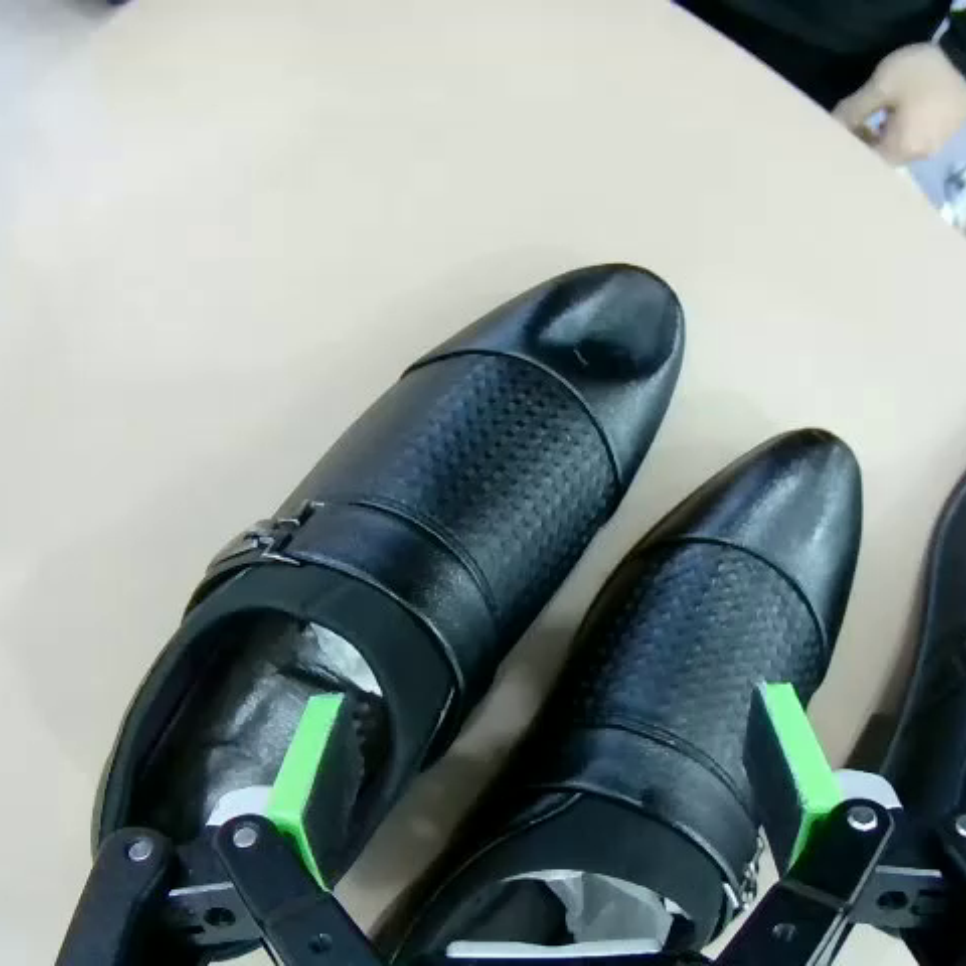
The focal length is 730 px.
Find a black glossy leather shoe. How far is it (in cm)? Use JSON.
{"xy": [387, 588], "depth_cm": 17.0}
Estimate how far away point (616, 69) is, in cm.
30.3
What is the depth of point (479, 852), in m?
0.170
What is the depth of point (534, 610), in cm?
21.5
